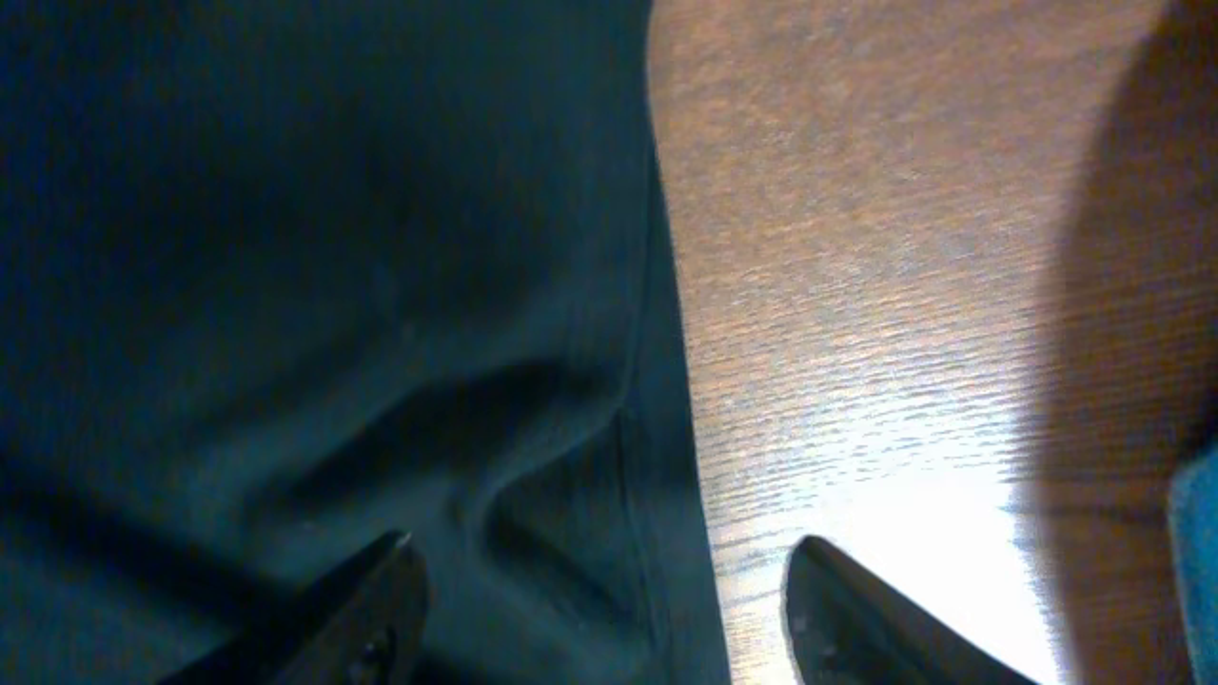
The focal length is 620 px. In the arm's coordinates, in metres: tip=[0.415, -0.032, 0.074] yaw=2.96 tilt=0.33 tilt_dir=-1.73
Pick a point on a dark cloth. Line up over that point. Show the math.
Dark cloth: at (339, 324)
Where the gripper would land: (606, 435)
Offset right in the picture ~ -0.076 m
Offset up in the picture ~ 0.031 m
Picture right, in the arm's axes = (cos(yaw), sin(yaw)) = (cos(2.96), sin(2.96)) = (-0.984, 0.181)
Picture up, in the arm's axes = (-sin(yaw), cos(yaw)) = (-0.181, -0.984)
Move = offset right * picture right + offset up * picture up = -0.076 * (-0.984, 0.181) + 0.031 * (-0.181, -0.984) = (0.069, -0.044) m
New position = tip + move = (0.415, -0.032) + (0.069, -0.044) = (0.484, -0.076) m
Distance to move = sqrt(0.069**2 + (-0.044)**2) = 0.082 m
Already lined up (within 0.02 m)? 0.082 >= 0.02, so no
